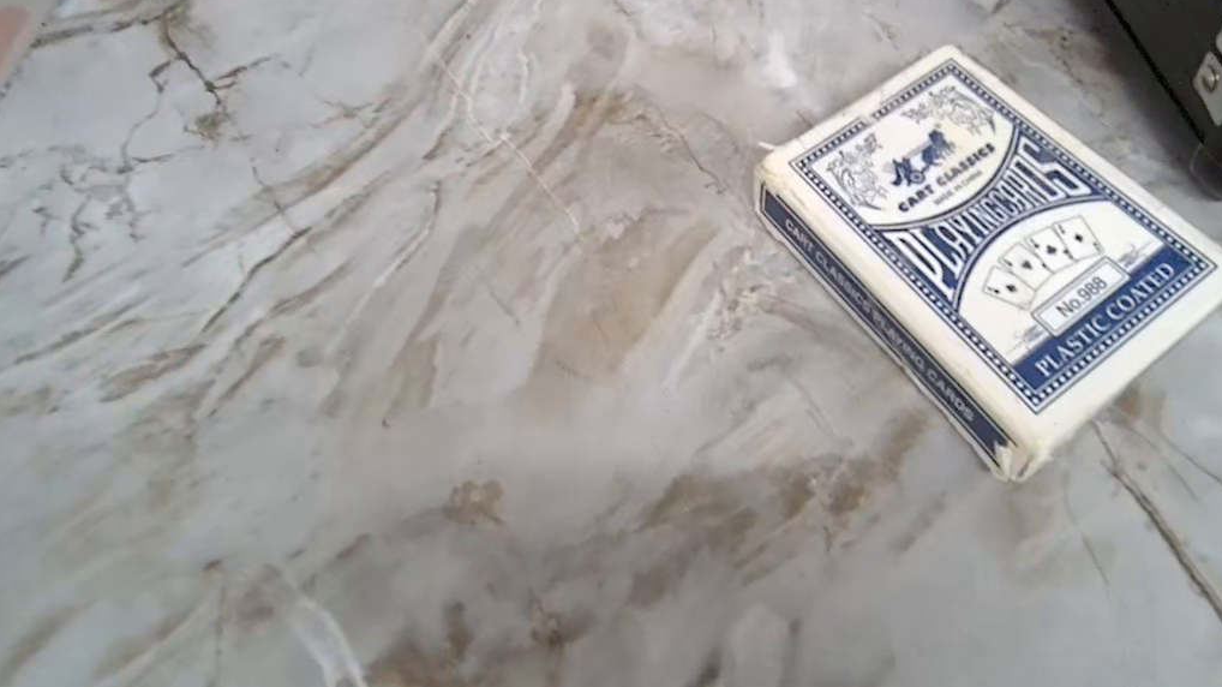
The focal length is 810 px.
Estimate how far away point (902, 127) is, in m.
0.201
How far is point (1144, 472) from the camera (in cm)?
17.3
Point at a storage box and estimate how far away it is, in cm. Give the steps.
Position in the image: (1020, 275)
Endpoints: (868, 95), (1130, 383)
Size in pixels = √((1130 − 868)² + (383 − 95)²) = 389 px
True size ≈ 8.8 cm
Depth = focal length × true size / size in pixels = 810 × 8.8 / 389 = 18.3 cm
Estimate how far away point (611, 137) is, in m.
0.236
